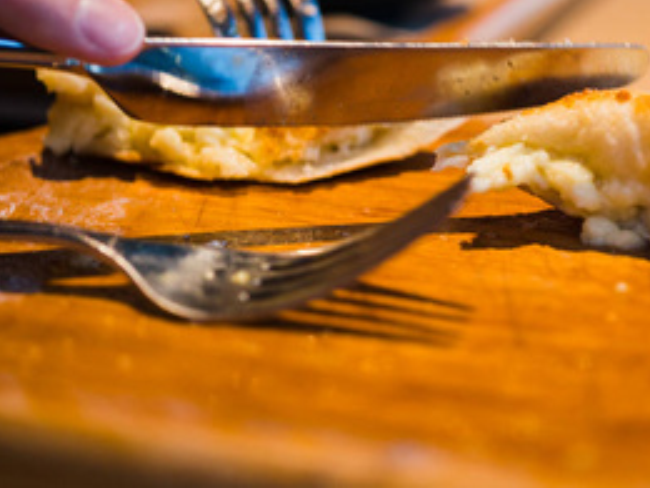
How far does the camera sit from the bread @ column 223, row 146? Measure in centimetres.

Depth: 36.1cm.

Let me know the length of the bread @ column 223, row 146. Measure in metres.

It's about 0.103m long.

